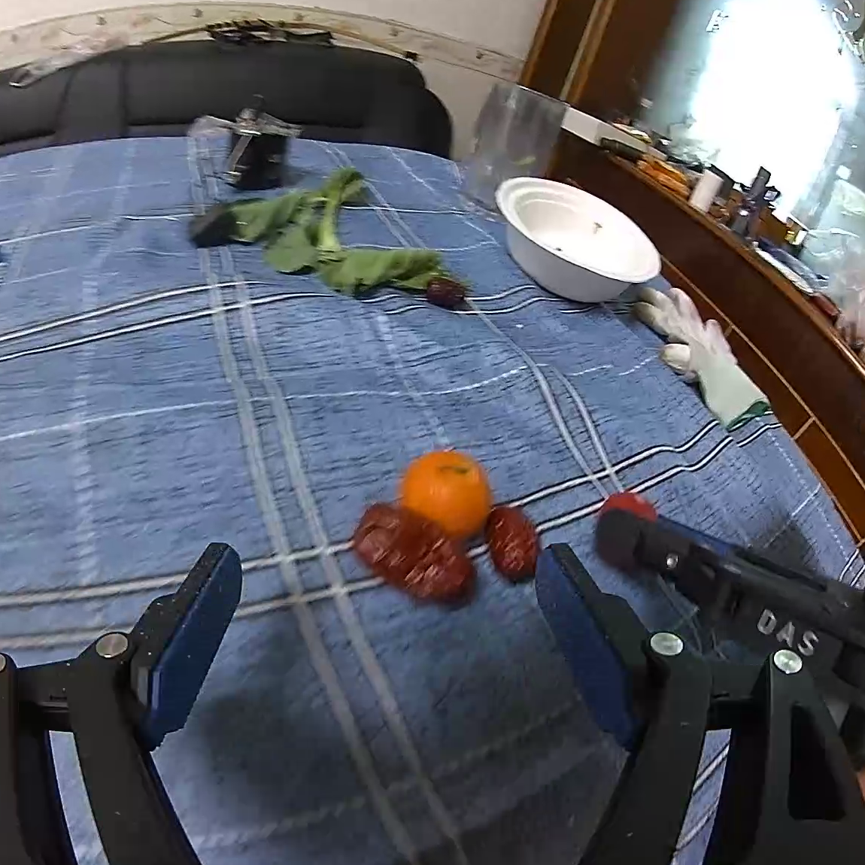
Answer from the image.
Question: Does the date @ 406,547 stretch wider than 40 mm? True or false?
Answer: False.

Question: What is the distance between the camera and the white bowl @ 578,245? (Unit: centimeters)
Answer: Approx. 38.4 cm.

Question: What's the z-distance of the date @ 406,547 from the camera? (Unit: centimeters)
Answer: Approx. 14.5 cm.

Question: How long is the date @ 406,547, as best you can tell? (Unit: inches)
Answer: Approx. 1.7 in.

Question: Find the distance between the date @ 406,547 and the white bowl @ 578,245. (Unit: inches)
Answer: Approx. 14.1 in.

